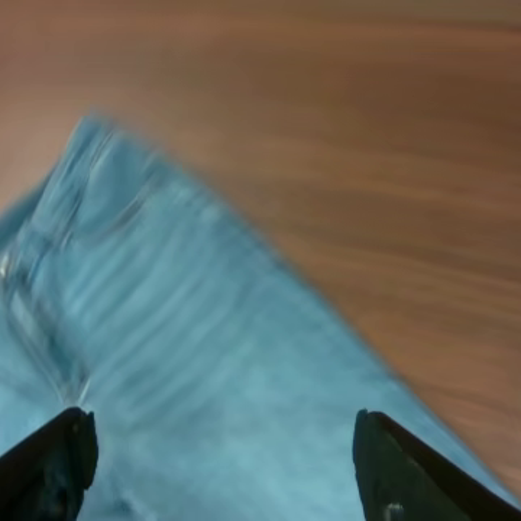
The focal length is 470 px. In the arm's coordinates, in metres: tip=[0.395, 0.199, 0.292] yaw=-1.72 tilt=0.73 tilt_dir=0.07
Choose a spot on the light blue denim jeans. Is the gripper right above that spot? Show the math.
Light blue denim jeans: pixel (120, 308)
Where the gripper would land: (298, 403)
Error right in the image ≈ -0.161 m
Error up in the image ≈ 0.083 m
Image right, in the arm's axes = (cos(yaw), sin(yaw)) = (cos(-1.72), sin(-1.72)) = (-0.149, -0.989)
Image up, in the arm's axes = (-sin(yaw), cos(yaw)) = (0.989, -0.149)
Move = error right × image right + error up × image up = -0.161 × (-0.149, -0.989) + 0.083 × (0.989, -0.149) = (0.106, 0.147) m
New position = tip + move = (0.395, 0.199) + (0.106, 0.147) = (0.501, 0.346) m
Length of the move = √(0.106² + 0.147²) = 0.181 m
Lined up (within 0.02 m)? 0.181 ≥ 0.02, so no
